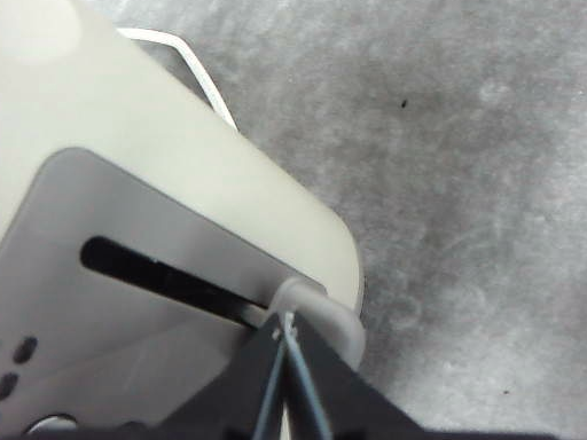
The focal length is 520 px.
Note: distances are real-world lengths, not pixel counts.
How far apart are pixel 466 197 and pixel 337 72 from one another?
3.82 inches

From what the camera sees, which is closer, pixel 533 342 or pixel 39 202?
pixel 39 202

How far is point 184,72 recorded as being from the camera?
0.33 meters

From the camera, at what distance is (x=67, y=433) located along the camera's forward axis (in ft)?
0.19

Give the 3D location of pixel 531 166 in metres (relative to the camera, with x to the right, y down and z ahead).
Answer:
(0.089, -0.020, 0.195)

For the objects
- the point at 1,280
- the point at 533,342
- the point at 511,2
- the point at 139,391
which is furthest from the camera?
the point at 511,2

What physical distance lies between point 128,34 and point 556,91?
29.2cm

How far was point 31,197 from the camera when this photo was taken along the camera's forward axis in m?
0.09

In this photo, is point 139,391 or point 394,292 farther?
point 394,292

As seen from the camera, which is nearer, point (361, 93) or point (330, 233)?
point (330, 233)

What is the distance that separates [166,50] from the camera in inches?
13.64

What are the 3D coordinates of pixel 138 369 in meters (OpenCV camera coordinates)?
(-0.034, 0.032, 0.111)

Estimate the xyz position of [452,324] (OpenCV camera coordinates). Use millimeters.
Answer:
(58, 38, 189)

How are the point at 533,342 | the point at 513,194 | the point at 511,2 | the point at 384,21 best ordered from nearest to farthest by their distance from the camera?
the point at 533,342 → the point at 513,194 → the point at 511,2 → the point at 384,21

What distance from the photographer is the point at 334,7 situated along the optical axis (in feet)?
0.91

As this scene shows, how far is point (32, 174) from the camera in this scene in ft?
0.28

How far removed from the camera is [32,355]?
92mm

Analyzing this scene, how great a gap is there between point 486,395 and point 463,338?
2.0 centimetres

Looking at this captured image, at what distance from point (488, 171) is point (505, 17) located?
0.07 meters

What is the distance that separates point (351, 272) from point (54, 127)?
4.66 inches

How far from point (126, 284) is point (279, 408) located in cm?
4.1

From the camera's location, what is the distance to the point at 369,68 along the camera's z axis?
25.0cm

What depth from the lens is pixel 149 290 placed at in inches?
4.33
